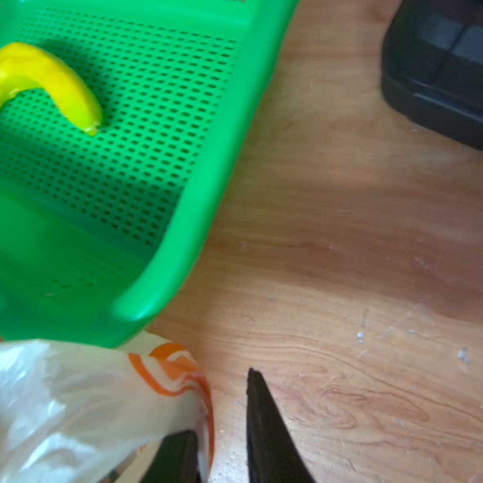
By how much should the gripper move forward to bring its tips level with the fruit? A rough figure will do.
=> Approximately 8 in
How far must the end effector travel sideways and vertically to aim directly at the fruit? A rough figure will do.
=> Left by 7 in, up by 4 in
